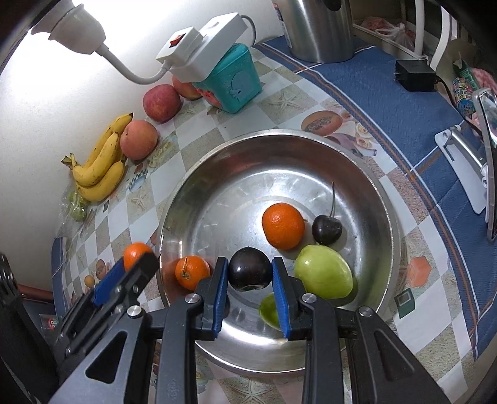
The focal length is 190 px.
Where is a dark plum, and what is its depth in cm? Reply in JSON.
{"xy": [250, 269], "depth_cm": 10.9}
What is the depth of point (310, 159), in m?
0.174
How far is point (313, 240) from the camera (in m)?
0.168
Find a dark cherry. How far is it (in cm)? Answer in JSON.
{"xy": [327, 229], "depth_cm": 14.9}
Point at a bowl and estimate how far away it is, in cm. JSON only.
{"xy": [280, 137], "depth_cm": 17.5}
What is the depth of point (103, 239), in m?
0.291
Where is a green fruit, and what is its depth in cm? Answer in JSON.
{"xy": [323, 275], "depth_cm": 12.5}
